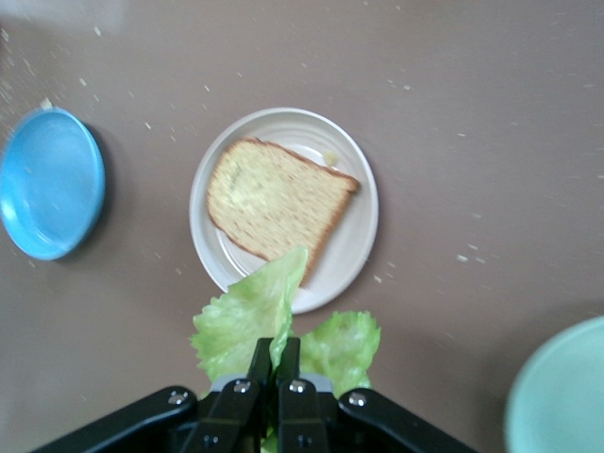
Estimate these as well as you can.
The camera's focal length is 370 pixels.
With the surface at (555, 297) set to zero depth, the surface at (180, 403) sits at -7.1 inches.
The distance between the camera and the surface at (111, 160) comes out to 18.6 inches.
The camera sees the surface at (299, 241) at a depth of 13.7 inches.
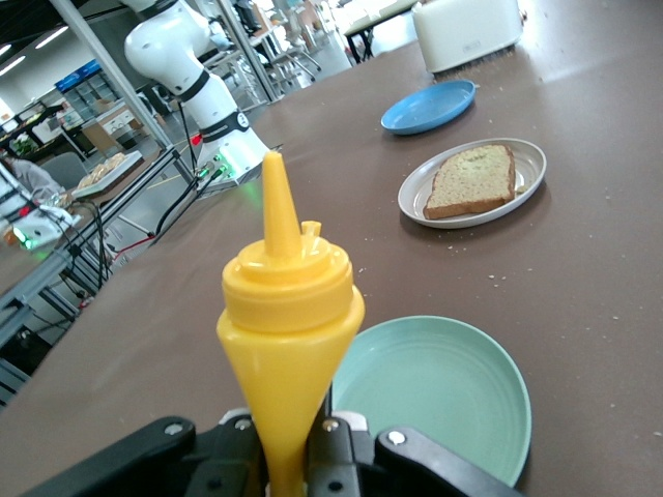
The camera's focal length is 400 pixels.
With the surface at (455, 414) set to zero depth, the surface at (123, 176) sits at 59.8 inches.
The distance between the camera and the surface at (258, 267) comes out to 4.2 inches.
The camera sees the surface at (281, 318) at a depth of 4.1 inches.
